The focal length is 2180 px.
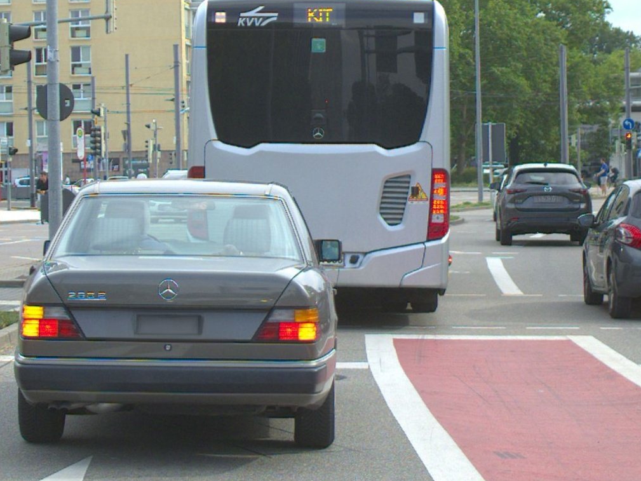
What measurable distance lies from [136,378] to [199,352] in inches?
13.0

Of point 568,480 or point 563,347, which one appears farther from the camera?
point 563,347

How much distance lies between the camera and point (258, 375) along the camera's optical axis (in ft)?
34.3

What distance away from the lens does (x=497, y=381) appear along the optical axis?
15.8 meters

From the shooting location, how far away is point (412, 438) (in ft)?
40.7

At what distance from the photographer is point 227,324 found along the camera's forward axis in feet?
34.4

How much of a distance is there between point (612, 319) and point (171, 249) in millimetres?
10633

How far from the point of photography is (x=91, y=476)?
34.8 feet

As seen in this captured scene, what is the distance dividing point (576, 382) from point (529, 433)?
3.18 metres

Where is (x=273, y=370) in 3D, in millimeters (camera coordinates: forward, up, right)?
(10470, -621, -225)

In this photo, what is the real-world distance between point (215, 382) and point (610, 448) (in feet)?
8.98

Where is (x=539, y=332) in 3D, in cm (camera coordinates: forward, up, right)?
(2069, -86, 206)

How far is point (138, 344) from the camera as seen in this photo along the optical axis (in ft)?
34.4

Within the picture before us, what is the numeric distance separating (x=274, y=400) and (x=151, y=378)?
600mm

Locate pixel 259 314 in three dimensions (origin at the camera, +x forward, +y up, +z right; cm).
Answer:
(1046, -35, -29)

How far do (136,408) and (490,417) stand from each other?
3703mm

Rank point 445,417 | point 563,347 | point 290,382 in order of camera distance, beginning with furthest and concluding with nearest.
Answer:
point 563,347 > point 445,417 > point 290,382

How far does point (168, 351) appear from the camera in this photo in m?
10.4

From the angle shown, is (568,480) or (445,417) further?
(445,417)

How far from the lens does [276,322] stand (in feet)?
34.4

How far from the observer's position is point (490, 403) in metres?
14.4

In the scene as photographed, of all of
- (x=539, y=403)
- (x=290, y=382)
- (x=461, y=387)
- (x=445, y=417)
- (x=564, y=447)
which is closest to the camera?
(x=290, y=382)

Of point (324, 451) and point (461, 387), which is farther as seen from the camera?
point (461, 387)
